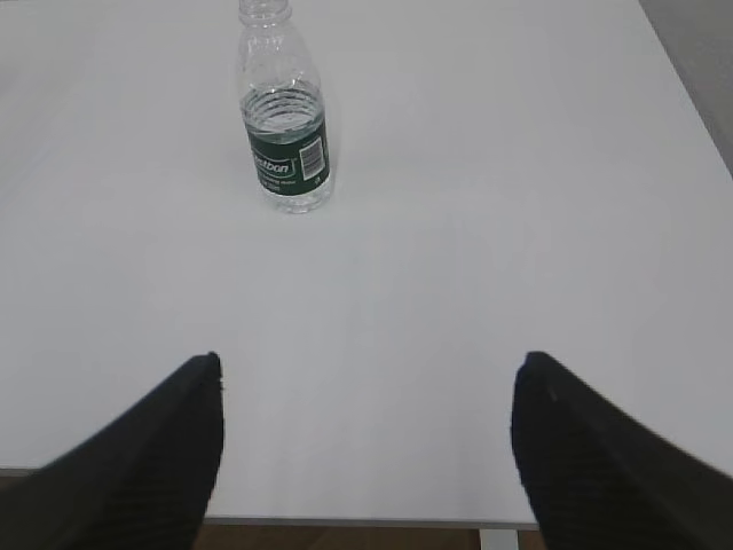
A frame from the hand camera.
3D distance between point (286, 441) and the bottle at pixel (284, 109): 21.4 cm
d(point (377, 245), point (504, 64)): 26.2 cm
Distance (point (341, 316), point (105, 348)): 15.9 cm
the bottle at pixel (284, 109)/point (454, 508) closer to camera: point (454, 508)
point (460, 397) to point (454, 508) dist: 6.5 cm
